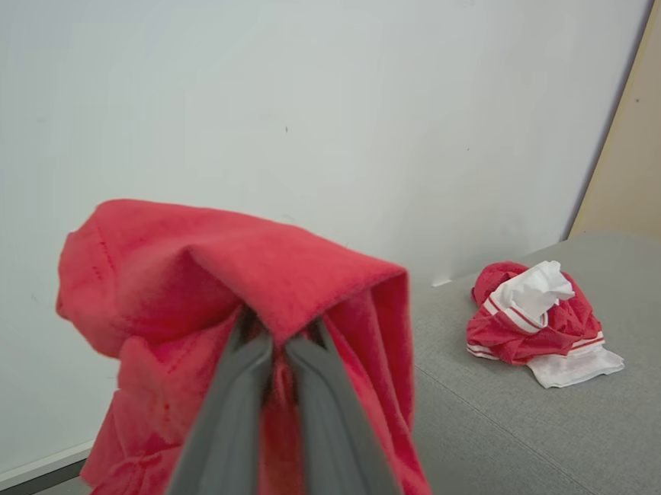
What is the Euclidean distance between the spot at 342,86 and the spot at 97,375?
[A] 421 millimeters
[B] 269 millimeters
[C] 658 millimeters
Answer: [C] 658 millimeters
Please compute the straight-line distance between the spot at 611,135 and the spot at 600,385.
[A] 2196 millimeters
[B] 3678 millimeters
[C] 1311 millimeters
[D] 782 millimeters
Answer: [C] 1311 millimeters
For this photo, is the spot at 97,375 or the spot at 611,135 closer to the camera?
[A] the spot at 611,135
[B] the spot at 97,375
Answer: [B] the spot at 97,375
